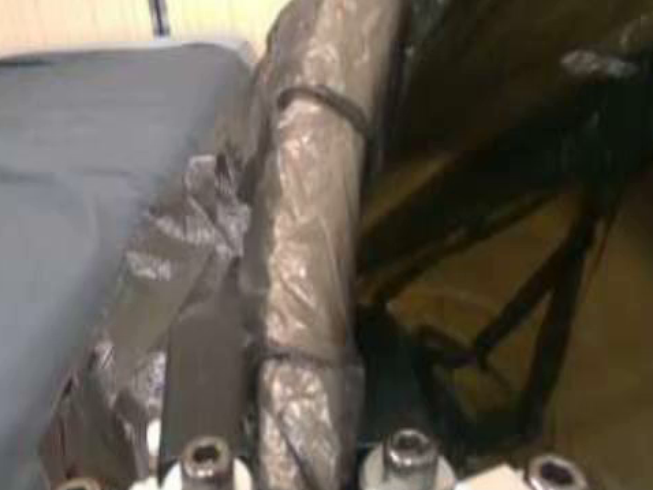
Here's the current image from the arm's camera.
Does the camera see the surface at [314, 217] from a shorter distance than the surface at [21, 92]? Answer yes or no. yes
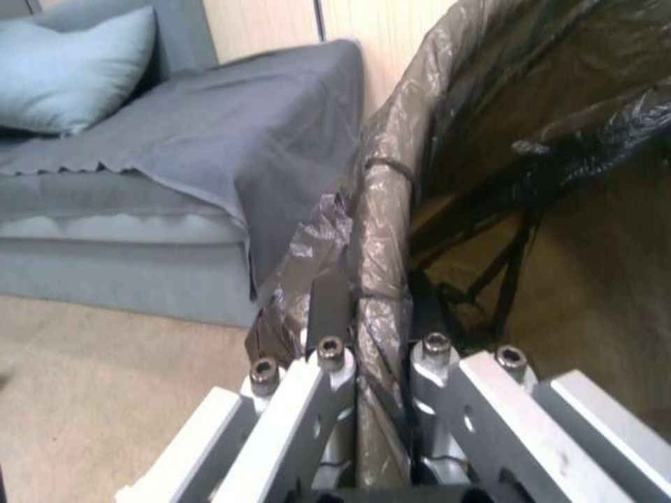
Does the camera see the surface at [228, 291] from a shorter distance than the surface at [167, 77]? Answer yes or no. yes
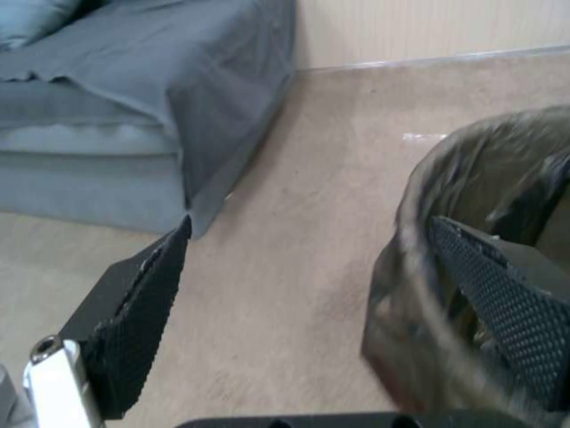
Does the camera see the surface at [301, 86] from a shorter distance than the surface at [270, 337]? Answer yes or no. no
